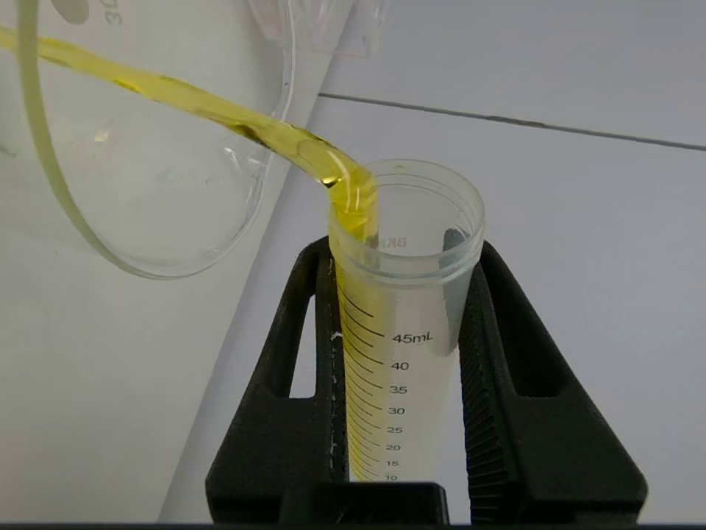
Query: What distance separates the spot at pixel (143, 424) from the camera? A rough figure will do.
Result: Roughly 28 cm
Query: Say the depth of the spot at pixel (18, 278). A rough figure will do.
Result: Roughly 18 cm
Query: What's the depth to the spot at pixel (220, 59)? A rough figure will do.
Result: Roughly 28 cm
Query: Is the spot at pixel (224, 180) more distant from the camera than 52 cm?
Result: No
